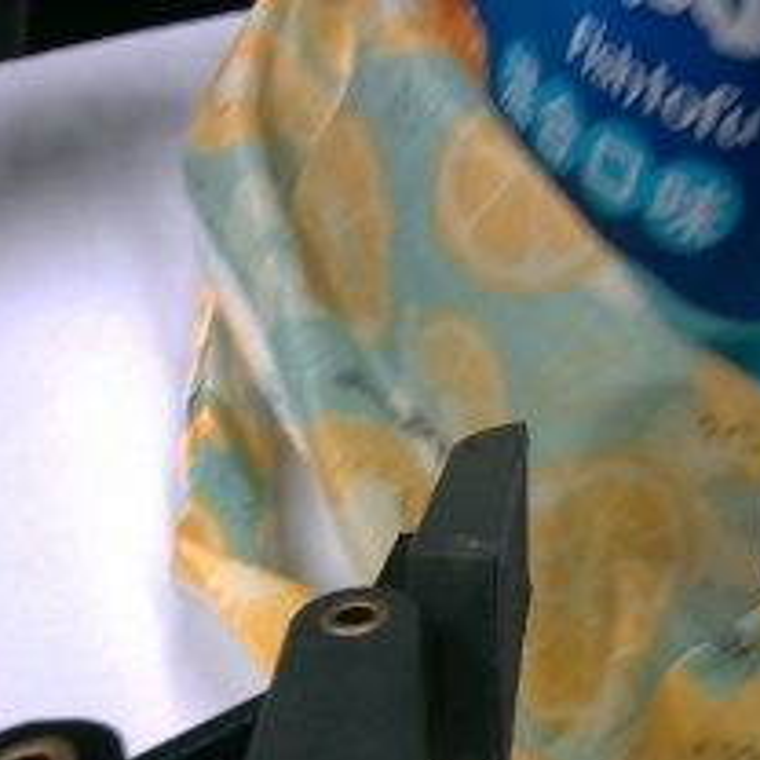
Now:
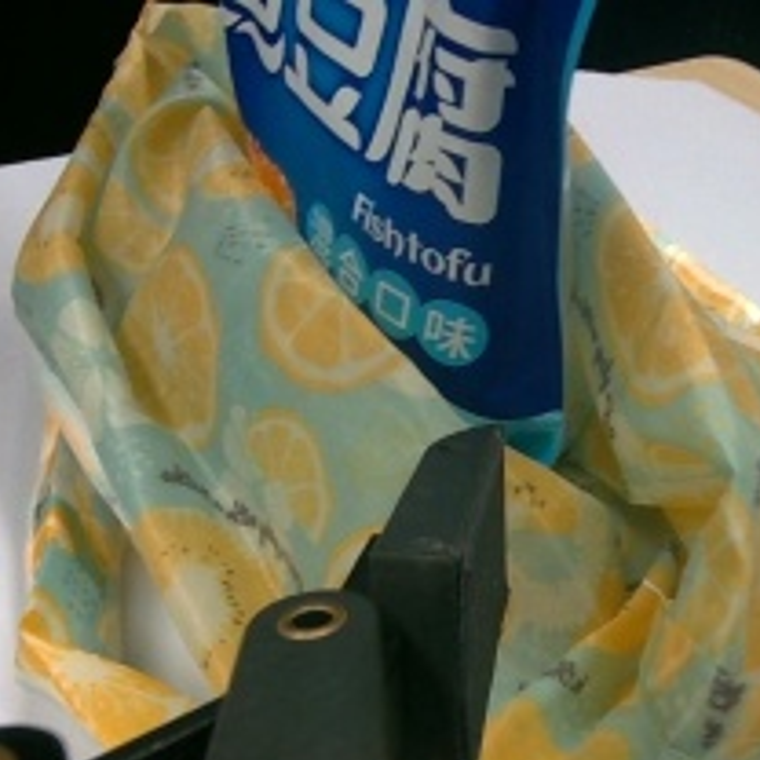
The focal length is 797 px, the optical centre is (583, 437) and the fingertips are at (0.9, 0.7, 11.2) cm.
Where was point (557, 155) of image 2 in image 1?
out of view
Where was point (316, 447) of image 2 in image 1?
[495, 360]
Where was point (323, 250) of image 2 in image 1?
[521, 103]
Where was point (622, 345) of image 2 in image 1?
out of view
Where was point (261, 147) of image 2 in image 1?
out of view
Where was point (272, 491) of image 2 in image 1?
[446, 406]
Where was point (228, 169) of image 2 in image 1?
[402, 20]
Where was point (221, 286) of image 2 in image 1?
[391, 160]
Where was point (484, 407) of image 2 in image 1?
[721, 304]
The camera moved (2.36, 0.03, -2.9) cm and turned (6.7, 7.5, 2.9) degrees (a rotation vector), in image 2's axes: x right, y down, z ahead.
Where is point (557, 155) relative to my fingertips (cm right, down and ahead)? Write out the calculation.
Same point in image 1: out of view, so can't triangulate
Estimated depth: about 14.1 cm
Right of the camera = (x - centre x) * depth / focal length = (557 - 583) * 14.1 / 797 = -0.5 cm
Down from the camera = (y - centre y) * depth / focal length = (155 - 437) * 14.1 / 797 = -5.0 cm
From the fingertips = (right, down, depth) - fingertips = (-0.5, -5.0, 14.1) - (0.9, 0.7, 11.2) = (-1.4, -5.7, 2.9) cm
Is that point where the fingertips would close? no
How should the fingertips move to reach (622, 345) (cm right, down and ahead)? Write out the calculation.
Same point in image 1: out of view, so can't triangulate
Estimated depth: about 15.7 cm
Right of the camera = (x - centre x) * depth / focal length = (622 - 583) * 15.7 / 797 = 0.8 cm
Down from the camera = (y - centre y) * depth / focal length = (345 - 437) * 15.7 / 797 = -1.8 cm
From the fingertips = (right, down, depth) - fingertips = (0.8, -1.8, 15.7) - (0.9, 0.7, 11.2) = (-0.1, -2.5, 4.5) cm
Is that point where the fingertips would close? no
